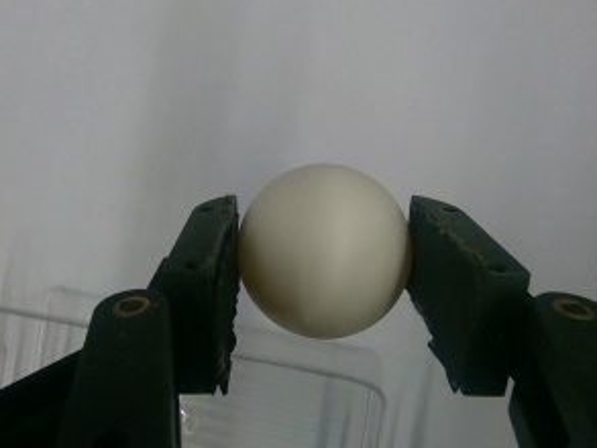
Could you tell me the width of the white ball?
1.3 inches.
